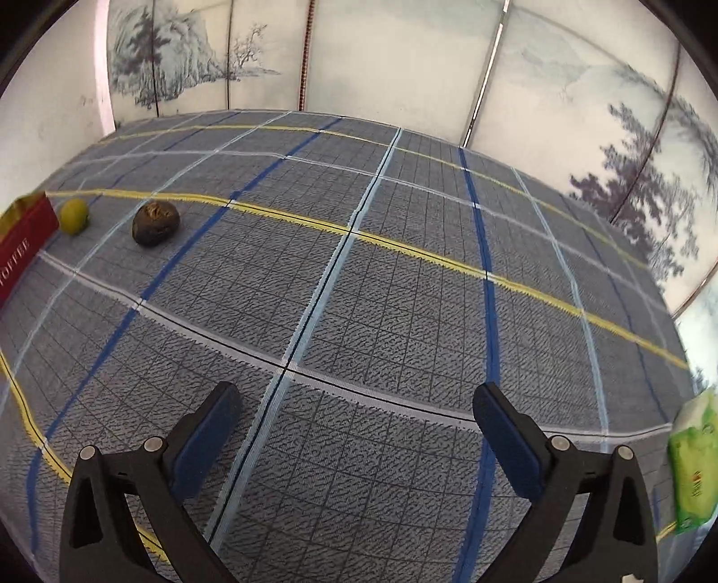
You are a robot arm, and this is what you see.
1. Which is closer: the dark brown fruit at (156, 223), pixel (486, 222)?
dark brown fruit at (156, 223)
2. How far does the blue-grey checked cloth at (404, 278) sit from the dark brown fruit at (156, 223)? [mm] No need to be exact. Just the number.
178
3. Which of pixel (167, 302) and pixel (583, 324) is at the front, depth-wise?
pixel (167, 302)
4. does pixel (325, 452) sit closer to the lens than the blue-grey checked cloth at (404, 278) does
Yes
5. How far does pixel (435, 88) lie from the point of view of this shot? [mm] No need to be exact. Just the number.
548
6. If I'm looking through this camera, how far away is pixel (569, 215)? [mm] No need to be exact. Just the number.
320
